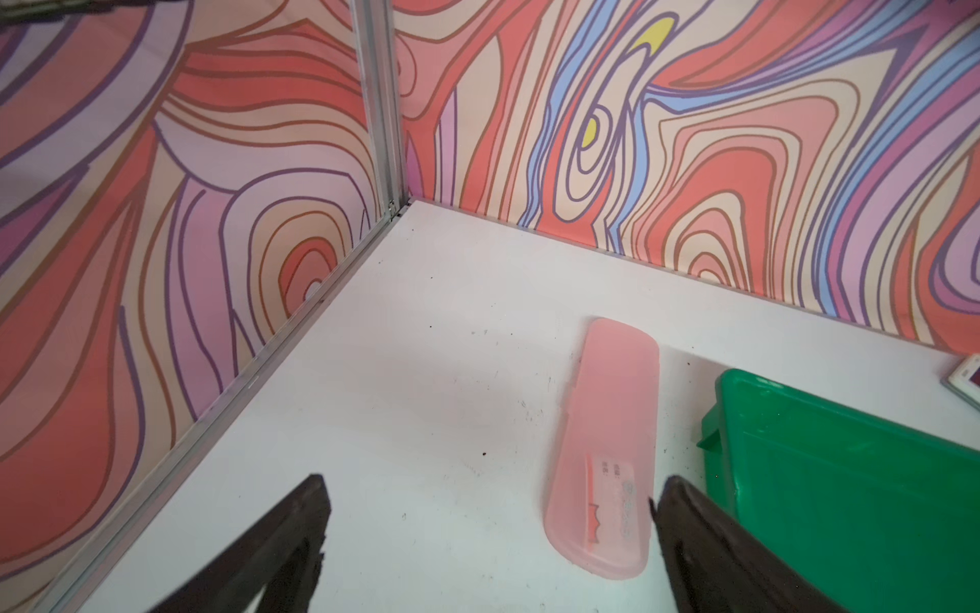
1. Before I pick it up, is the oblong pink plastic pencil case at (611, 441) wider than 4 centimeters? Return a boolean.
True
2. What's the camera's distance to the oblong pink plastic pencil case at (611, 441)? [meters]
Roughly 0.289 meters.
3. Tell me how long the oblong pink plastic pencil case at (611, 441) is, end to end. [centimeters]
Roughly 21.6 centimeters.
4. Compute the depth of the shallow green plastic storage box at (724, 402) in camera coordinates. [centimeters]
Roughly 27.3 centimeters.
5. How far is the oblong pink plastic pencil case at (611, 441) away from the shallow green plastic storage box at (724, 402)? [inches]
Roughly 3.6 inches.
